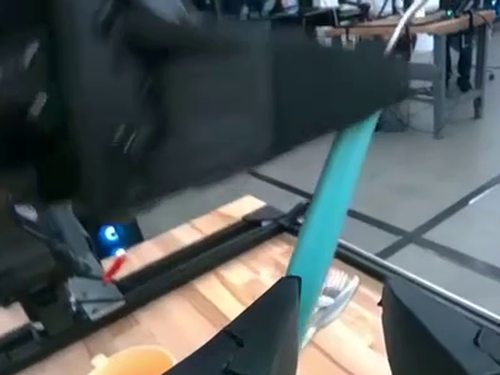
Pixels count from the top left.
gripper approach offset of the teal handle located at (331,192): 0.010 m
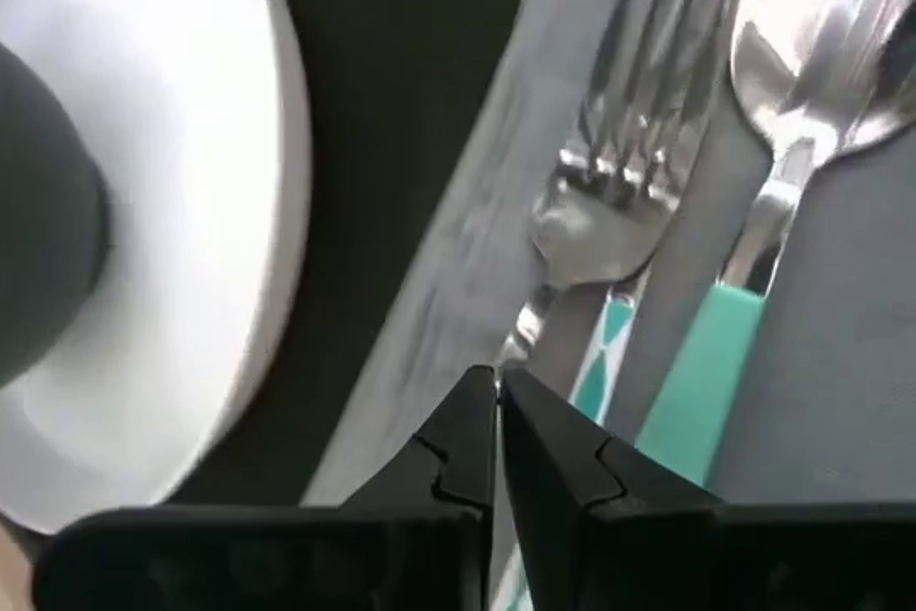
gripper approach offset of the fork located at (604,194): 0.028 m
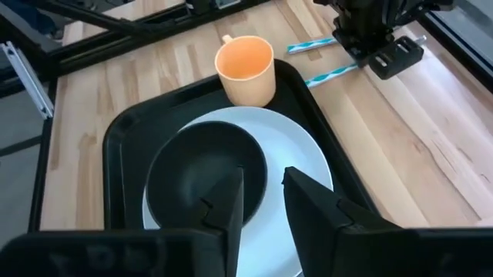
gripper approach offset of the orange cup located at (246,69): 0.322 m
